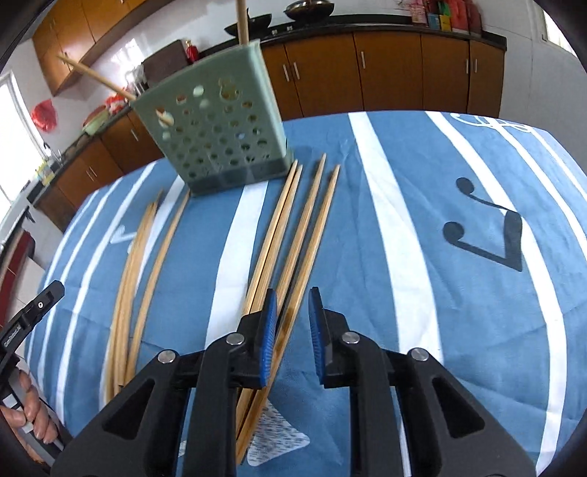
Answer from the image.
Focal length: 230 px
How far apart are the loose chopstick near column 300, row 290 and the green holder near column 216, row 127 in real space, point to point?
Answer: 166 millimetres
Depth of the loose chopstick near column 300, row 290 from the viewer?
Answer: 154 millimetres
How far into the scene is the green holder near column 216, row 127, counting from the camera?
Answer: 190 millimetres
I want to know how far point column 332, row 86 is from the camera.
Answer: 1084 millimetres
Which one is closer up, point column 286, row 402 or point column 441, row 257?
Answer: point column 286, row 402
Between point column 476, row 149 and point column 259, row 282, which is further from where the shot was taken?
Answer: point column 476, row 149
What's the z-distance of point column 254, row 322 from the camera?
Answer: 89 millimetres
